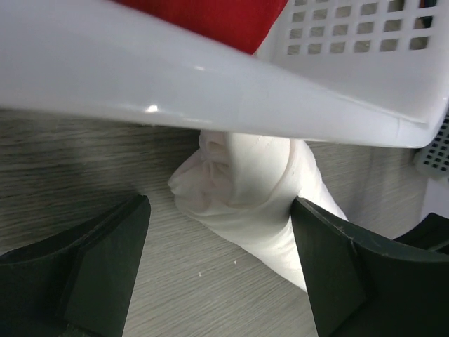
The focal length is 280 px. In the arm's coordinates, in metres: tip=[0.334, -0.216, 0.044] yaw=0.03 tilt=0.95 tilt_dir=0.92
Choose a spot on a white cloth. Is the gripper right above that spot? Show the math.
White cloth: pixel (239, 184)
Where the gripper would land: (219, 203)
Error right in the picture ≈ -0.008 m, after correcting for the viewing angle (in raw pixels, the point is right of the landing spot)
Error up in the picture ≈ 0.016 m
Picture right, in the arm's axes = (cos(yaw), sin(yaw)) = (cos(0.03), sin(0.03)) = (1.000, 0.030)
Picture up, in the arm's axes = (-sin(yaw), cos(yaw)) = (-0.030, 1.000)
Move = error right × picture right + error up × picture up = -0.008 × (1.000, 0.030) + 0.016 × (-0.030, 1.000) = (-0.008, 0.016) m
Goal = tip + move = (0.334, -0.216) + (-0.008, 0.016) = (0.326, -0.200) m
Distance to move = √((-0.008)² + 0.016²) = 0.018 m
Lined up (within 0.02 m)? 0.018 < 0.02, so yes
